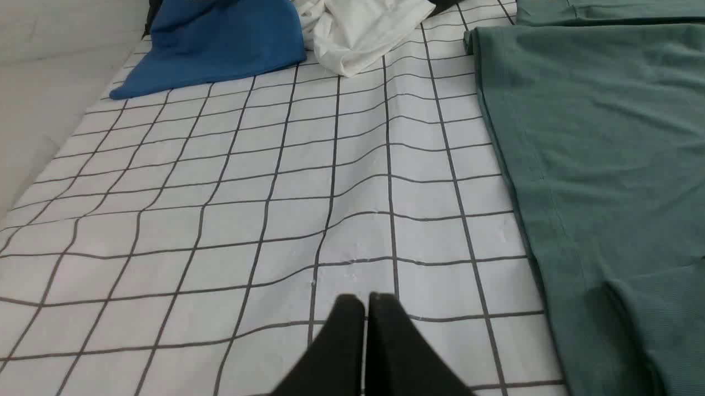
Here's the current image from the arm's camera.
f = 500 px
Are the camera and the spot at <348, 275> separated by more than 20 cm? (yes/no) Yes
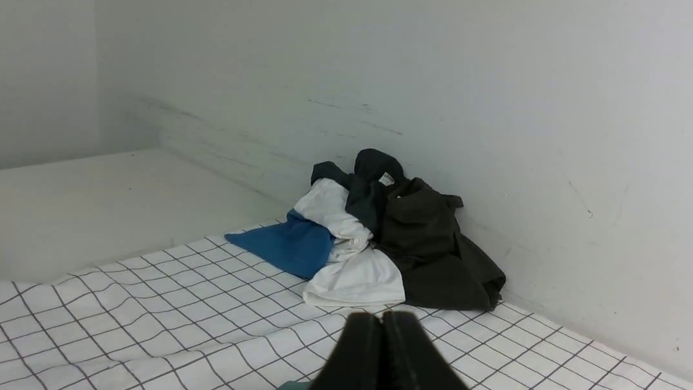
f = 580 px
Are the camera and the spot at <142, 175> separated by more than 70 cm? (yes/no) Yes
